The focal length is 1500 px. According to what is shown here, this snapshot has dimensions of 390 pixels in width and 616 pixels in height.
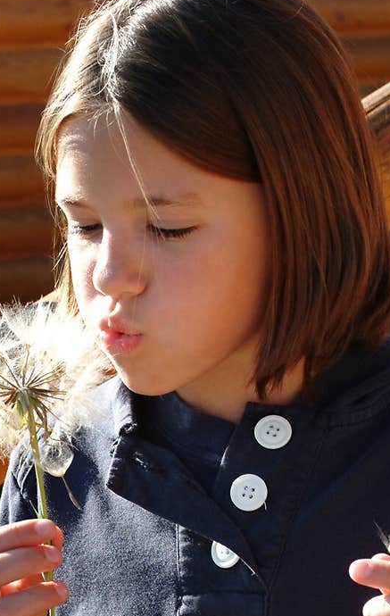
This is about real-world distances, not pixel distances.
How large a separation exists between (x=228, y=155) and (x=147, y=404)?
33cm

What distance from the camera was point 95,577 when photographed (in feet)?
5.54

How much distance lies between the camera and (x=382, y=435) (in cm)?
163

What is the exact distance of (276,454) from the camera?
1.61 metres

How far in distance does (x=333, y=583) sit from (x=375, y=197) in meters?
0.44

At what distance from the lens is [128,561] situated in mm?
1659

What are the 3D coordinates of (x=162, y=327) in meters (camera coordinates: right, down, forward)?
(-0.03, 0.02, 1.55)

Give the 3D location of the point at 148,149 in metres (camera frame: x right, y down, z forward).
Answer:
(-0.05, -0.16, 1.55)

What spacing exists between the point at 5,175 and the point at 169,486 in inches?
223

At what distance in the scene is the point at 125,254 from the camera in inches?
60.2

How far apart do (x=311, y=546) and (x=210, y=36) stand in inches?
21.5

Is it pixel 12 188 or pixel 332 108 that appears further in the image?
pixel 12 188

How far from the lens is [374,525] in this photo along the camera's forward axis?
1581mm

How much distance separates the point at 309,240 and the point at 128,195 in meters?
0.21

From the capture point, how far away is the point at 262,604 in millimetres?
1557

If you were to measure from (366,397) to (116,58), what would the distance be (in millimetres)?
450

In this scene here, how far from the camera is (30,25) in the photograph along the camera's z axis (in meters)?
7.17

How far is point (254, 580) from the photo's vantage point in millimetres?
1562

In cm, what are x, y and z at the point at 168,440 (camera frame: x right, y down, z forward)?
(-3, 15, 169)

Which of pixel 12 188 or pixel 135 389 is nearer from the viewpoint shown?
pixel 135 389

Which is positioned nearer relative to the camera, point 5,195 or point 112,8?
point 112,8
